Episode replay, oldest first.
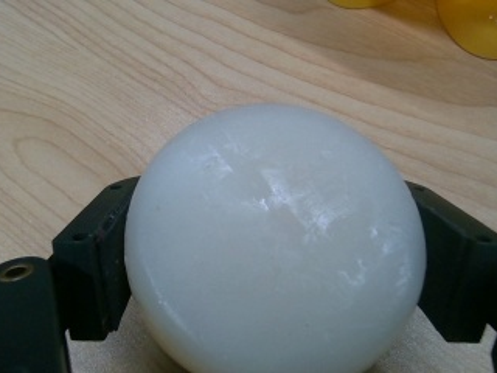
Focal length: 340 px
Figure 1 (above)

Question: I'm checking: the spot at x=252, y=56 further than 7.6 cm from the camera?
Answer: Yes

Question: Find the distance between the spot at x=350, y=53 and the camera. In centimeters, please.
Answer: 14.1 cm

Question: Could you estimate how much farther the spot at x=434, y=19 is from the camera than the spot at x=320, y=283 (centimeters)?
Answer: 9.2 cm

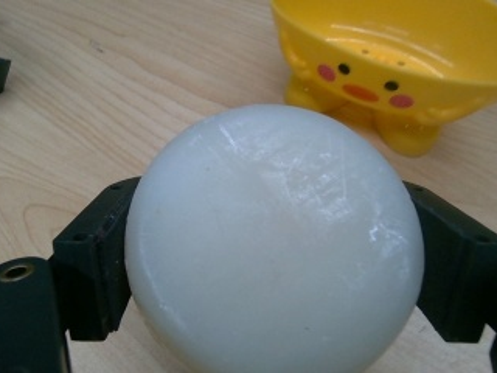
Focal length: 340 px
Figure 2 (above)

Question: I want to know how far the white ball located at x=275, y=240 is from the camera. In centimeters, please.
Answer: 6.7 cm

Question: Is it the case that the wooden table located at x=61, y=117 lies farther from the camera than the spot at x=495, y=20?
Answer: Yes

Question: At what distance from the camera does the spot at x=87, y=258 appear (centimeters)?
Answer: 6.5 cm

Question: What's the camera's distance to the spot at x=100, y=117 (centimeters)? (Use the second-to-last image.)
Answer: 12.3 cm

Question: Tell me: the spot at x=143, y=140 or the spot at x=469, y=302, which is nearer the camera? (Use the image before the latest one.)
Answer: The spot at x=469, y=302

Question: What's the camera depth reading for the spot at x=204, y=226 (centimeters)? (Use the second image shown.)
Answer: 6.7 cm

